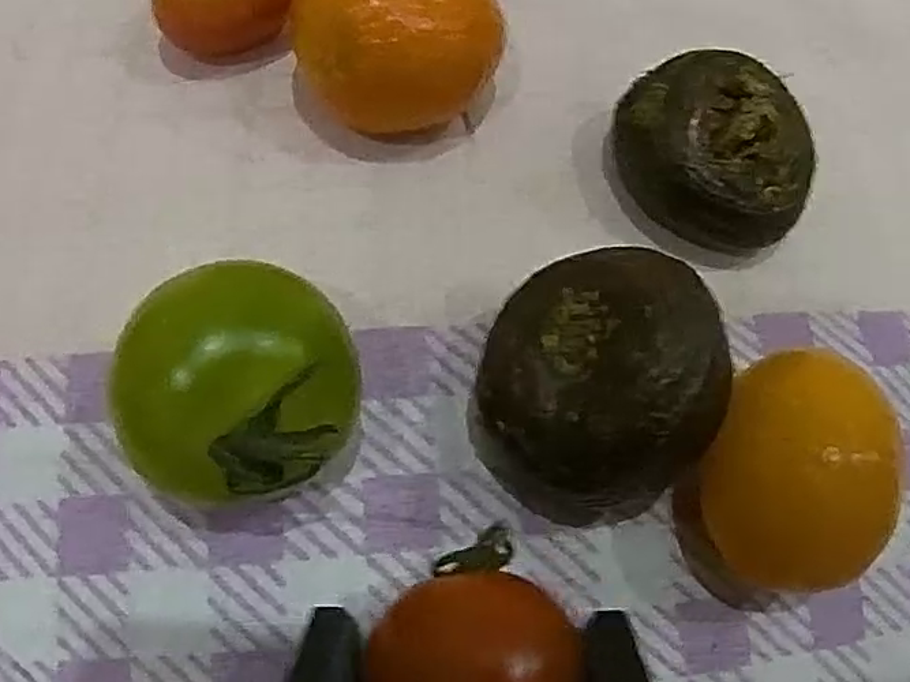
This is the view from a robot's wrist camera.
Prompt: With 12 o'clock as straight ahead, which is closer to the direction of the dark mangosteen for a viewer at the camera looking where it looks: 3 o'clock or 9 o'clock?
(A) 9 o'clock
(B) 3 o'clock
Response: (B)

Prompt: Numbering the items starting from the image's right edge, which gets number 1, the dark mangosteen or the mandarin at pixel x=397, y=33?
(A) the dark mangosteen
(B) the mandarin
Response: (A)

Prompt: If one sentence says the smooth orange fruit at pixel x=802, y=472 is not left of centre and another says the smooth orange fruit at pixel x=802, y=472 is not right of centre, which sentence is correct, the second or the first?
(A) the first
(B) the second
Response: (A)

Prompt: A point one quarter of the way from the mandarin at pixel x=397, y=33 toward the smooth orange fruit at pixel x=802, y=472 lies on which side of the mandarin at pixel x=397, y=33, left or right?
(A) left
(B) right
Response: (B)

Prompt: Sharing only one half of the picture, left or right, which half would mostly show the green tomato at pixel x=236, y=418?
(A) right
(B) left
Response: (B)

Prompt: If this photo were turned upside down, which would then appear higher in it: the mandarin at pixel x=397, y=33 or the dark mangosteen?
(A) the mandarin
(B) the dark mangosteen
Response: (B)

